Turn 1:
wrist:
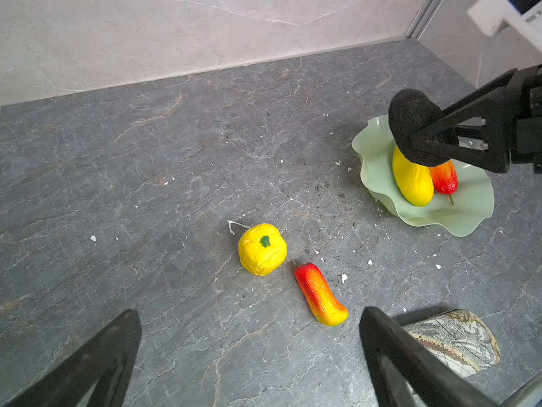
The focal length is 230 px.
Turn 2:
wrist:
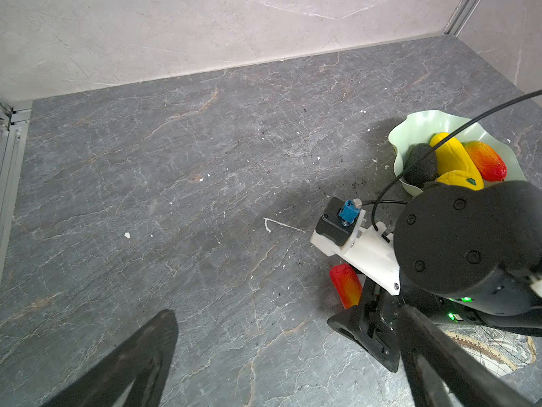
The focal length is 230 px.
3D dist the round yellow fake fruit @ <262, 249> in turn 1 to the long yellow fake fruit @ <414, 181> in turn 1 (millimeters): 298
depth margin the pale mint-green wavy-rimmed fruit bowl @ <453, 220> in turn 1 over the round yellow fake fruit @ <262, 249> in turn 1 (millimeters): 105
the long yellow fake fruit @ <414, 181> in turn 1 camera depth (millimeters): 416
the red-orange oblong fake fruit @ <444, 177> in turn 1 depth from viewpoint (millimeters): 420
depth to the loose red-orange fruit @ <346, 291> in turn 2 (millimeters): 293
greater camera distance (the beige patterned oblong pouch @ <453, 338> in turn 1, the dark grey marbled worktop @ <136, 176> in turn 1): dark grey marbled worktop
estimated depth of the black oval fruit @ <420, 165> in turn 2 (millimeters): 378
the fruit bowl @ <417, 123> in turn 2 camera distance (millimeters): 411
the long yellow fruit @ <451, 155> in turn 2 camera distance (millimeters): 370
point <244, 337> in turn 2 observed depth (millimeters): 296
